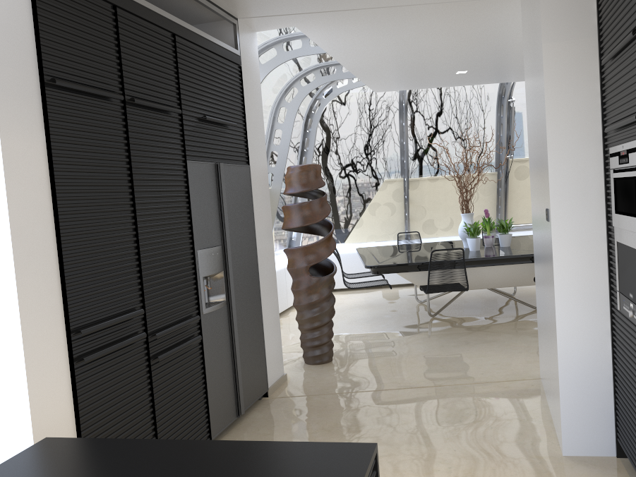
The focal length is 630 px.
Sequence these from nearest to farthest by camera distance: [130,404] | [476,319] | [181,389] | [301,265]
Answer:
[130,404]
[181,389]
[301,265]
[476,319]

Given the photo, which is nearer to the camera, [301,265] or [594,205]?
[594,205]

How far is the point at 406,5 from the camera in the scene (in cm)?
470

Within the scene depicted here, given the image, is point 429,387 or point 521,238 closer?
point 429,387

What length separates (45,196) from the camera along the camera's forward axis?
260 cm

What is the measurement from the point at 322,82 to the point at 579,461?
6.00m

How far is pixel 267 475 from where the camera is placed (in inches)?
59.1

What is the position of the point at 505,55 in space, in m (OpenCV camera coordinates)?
(2.02, -1.97, 6.72)

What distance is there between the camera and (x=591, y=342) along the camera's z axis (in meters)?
3.34

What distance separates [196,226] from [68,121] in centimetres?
124

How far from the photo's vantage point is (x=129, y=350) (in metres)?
3.12

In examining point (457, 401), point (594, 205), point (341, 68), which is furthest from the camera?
point (341, 68)

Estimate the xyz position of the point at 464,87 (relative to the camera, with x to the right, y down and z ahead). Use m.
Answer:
(2.23, -2.31, 9.54)

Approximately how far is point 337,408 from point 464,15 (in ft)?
10.7

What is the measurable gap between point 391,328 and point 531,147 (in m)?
3.13

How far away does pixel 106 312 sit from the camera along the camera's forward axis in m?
2.95

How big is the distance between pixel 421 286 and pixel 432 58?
245 centimetres

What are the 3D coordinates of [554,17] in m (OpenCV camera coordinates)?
(1.24, -1.16, 3.26)

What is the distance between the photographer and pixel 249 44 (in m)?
4.95

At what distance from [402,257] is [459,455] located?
3911mm

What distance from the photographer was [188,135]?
3.84 m

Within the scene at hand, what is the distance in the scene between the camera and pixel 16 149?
2459 mm

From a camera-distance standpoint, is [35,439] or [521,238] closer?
[35,439]
